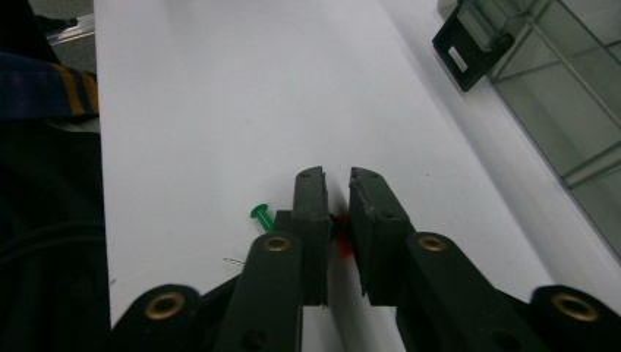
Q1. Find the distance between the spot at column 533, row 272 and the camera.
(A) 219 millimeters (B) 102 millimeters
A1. B

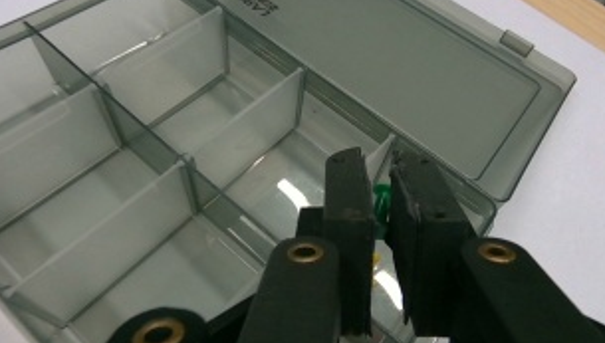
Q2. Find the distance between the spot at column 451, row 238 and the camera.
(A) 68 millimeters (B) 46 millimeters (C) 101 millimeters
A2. A

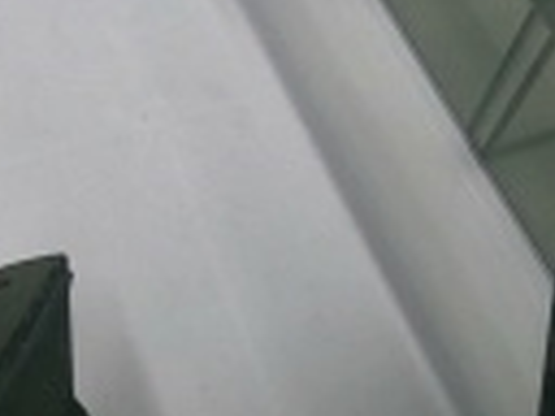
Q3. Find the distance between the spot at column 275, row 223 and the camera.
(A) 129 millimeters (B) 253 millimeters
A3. A

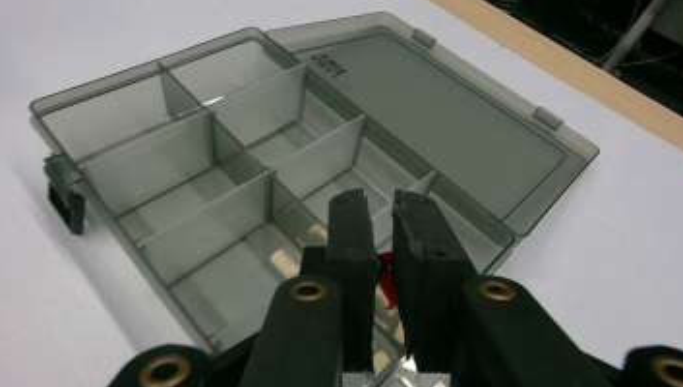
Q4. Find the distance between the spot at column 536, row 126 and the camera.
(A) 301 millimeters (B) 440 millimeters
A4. A

